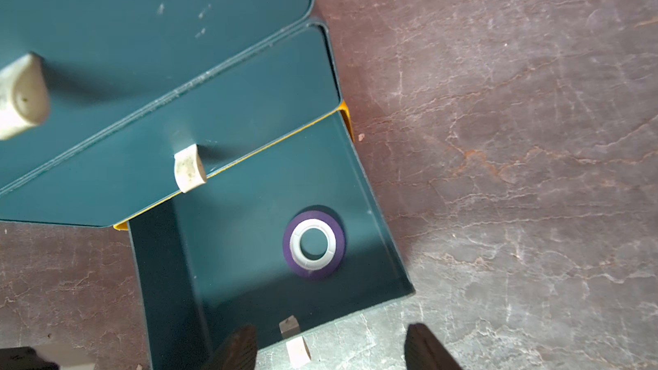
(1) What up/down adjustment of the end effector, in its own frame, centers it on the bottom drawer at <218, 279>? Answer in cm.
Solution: 9.8 cm down
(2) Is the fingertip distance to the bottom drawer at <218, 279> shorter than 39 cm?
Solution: yes
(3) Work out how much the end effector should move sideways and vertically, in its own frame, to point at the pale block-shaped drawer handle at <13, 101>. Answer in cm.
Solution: 8.8 cm to the left, 7.3 cm up
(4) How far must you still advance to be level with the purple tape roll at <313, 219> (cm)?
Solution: 14.0 cm
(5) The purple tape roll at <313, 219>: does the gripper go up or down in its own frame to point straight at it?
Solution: down
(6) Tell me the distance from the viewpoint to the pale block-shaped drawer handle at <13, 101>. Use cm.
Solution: 7.7 cm
